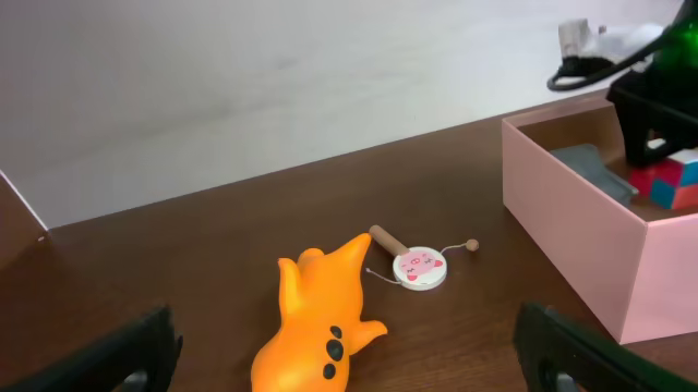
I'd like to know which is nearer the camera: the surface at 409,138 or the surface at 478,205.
the surface at 478,205

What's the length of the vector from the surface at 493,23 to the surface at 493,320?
470 millimetres

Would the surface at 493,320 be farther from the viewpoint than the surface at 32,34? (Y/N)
N

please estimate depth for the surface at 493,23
547 millimetres

